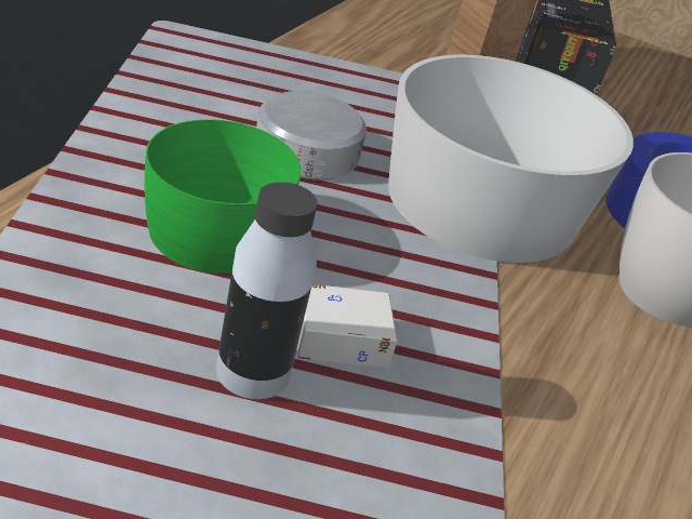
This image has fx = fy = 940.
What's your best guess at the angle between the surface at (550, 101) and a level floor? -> 82 deg.
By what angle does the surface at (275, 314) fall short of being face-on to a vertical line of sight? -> 90 deg.
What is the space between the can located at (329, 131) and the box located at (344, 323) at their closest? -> 15.2 centimeters.
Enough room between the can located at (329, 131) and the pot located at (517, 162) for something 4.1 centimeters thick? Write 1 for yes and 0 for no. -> 0
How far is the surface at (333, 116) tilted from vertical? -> 90 deg.
